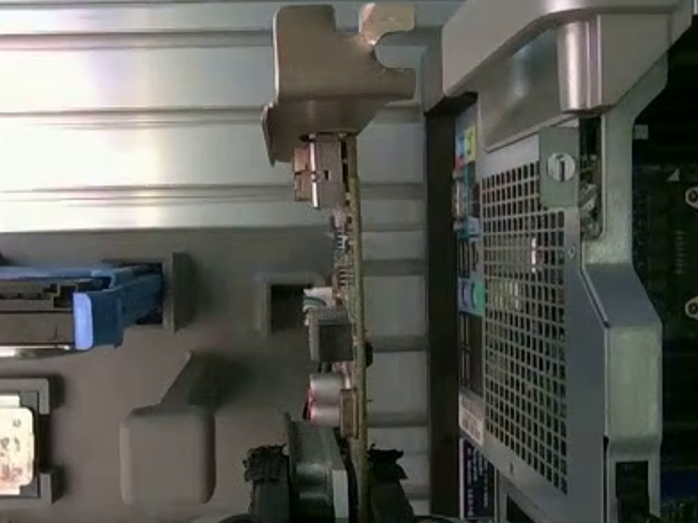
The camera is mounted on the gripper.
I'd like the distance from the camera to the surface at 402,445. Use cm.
37.3 centimetres
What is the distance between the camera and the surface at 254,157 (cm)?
36.0 centimetres
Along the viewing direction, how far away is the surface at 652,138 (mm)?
358 millimetres
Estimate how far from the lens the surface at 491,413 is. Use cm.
30.9 centimetres
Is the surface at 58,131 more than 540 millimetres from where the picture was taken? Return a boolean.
False
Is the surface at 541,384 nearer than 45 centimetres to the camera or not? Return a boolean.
True
